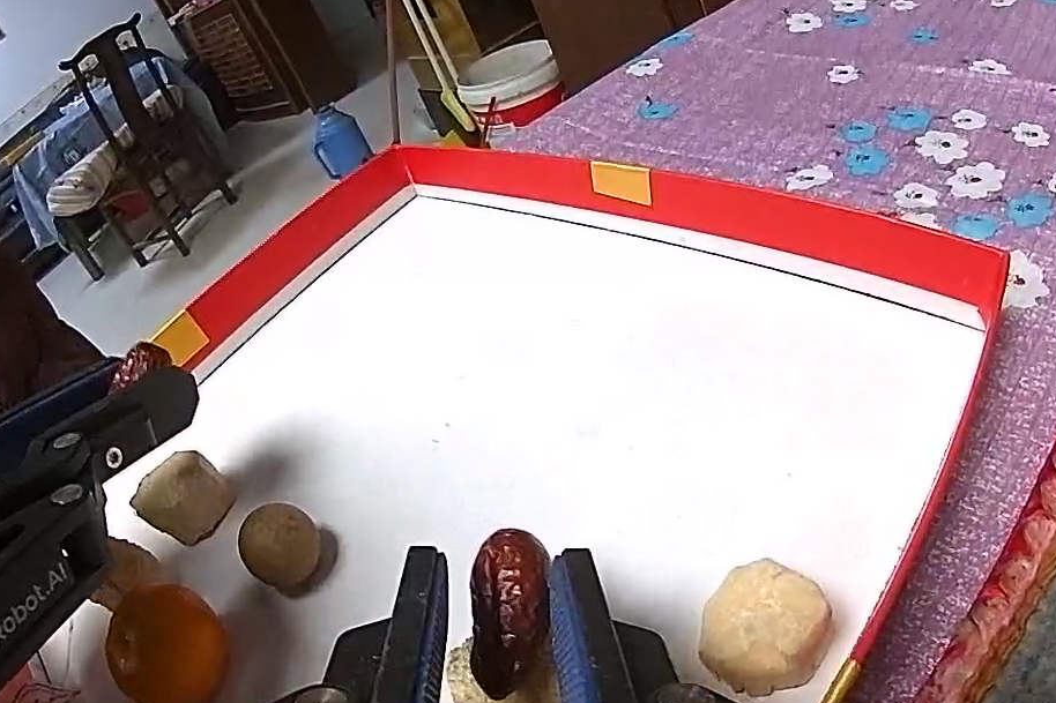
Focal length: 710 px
Determine the physical width of the brown ball at (281,543).
Answer: 0.9 in.
Distance of the brown ball at (281,543) from the lens?
Answer: 6.8 in.
